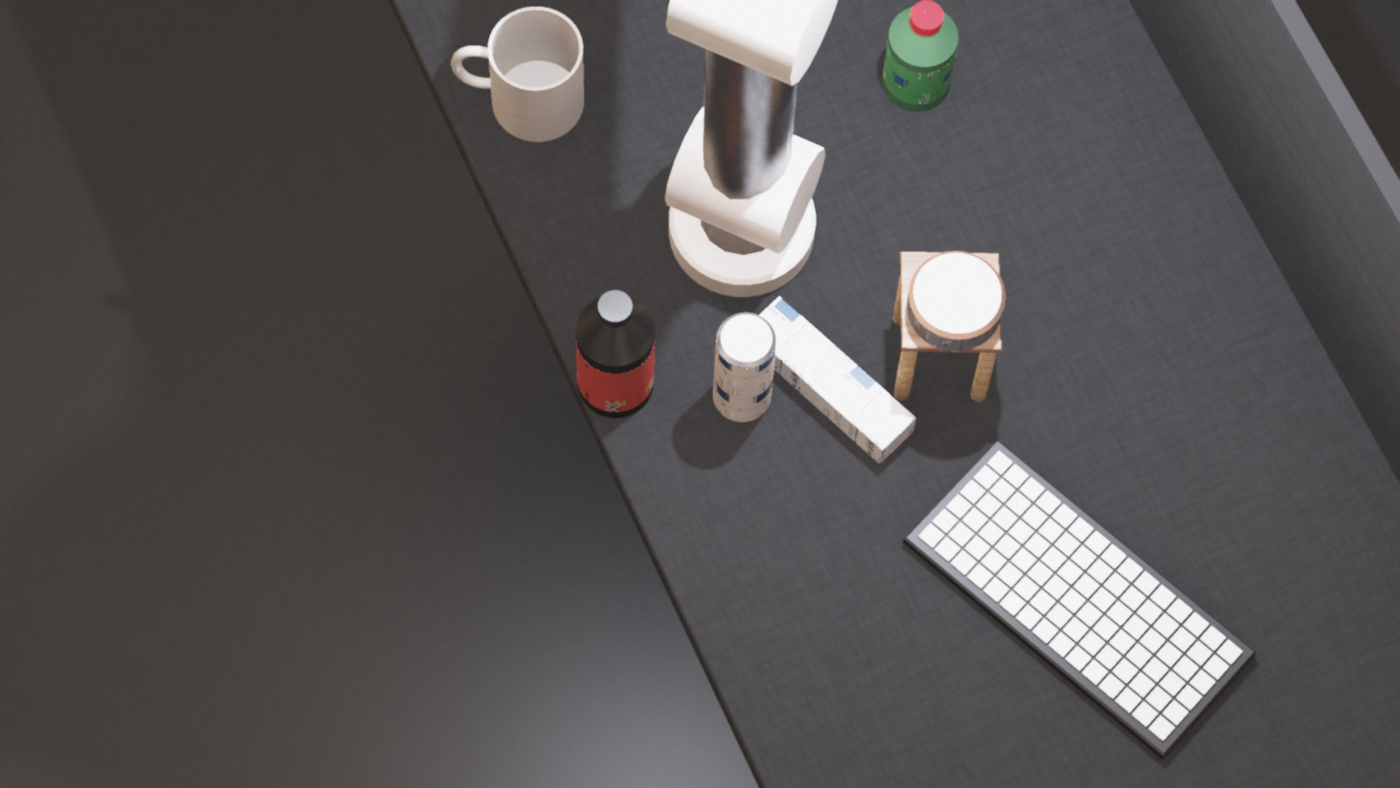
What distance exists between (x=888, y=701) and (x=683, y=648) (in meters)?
0.751

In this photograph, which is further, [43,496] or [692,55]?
[43,496]

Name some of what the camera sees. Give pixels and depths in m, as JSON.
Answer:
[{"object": "bottle", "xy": [615, 355], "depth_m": 3.105}]

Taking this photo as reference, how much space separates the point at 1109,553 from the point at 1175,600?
7.2 cm

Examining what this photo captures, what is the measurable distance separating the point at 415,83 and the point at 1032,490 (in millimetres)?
1207

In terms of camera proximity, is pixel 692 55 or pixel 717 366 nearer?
pixel 717 366

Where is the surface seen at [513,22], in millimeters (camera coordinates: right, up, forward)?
(-173, 344, 3276)

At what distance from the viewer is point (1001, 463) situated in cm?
319.4

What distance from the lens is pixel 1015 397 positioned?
323.8 centimetres

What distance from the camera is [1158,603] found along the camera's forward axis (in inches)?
123.82

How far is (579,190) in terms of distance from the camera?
3.311 m

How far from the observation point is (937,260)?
3114 millimetres

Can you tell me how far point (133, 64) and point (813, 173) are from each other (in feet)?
4.001

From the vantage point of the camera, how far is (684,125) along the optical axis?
333.9cm

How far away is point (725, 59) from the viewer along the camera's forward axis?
2.908 metres

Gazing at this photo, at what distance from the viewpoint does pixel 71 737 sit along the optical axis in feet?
12.463

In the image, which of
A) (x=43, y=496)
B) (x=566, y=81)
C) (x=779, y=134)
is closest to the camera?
(x=779, y=134)

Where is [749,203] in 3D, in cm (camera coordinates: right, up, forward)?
(4.4, 16.9, 314.1)
